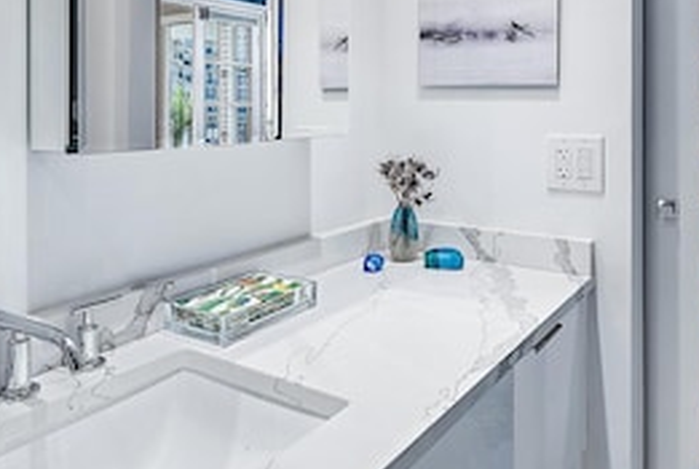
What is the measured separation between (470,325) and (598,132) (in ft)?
1.87

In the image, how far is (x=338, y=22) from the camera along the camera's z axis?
157 centimetres

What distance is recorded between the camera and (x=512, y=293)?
1.48 meters

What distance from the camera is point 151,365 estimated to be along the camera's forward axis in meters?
1.10

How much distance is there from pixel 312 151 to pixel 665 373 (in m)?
0.99

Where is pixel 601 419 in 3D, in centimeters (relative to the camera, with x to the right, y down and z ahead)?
(58, 40, 164)

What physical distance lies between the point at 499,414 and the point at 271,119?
69cm

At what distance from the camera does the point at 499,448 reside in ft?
3.78

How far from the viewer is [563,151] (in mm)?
1565

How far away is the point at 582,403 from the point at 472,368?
61 cm

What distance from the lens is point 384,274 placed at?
5.46 ft

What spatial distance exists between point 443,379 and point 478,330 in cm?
24

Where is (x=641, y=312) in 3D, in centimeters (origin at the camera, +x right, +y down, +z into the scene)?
(68, 17, 163)

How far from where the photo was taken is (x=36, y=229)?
106 cm

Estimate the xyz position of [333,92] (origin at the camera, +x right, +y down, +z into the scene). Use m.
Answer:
(-0.04, -0.35, 1.57)

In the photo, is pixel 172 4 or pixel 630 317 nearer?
pixel 172 4

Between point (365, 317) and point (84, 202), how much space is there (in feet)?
1.87

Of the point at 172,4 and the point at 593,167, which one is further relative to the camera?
the point at 593,167

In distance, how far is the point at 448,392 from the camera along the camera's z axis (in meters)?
1.01

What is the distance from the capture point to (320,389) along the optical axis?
1.01 metres
